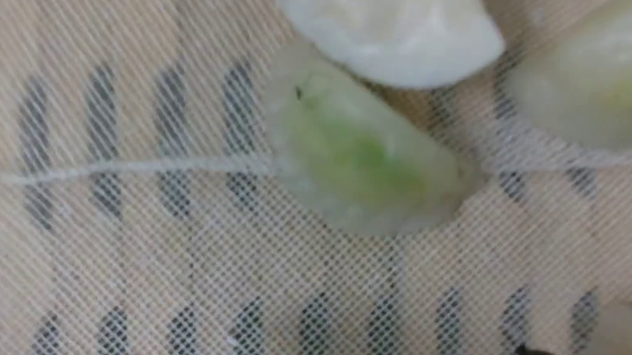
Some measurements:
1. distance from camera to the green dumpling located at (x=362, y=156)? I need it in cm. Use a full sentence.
Relative to the camera, the green dumpling located at (x=362, y=156) sits at a depth of 12.4 cm.
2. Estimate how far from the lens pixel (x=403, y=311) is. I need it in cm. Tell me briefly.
Pixel (x=403, y=311) has a depth from the camera of 13.4 cm.
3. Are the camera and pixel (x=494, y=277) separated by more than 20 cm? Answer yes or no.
no
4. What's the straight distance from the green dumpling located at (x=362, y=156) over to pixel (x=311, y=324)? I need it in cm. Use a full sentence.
The Euclidean distance from the green dumpling located at (x=362, y=156) to pixel (x=311, y=324) measures 3.4 cm.
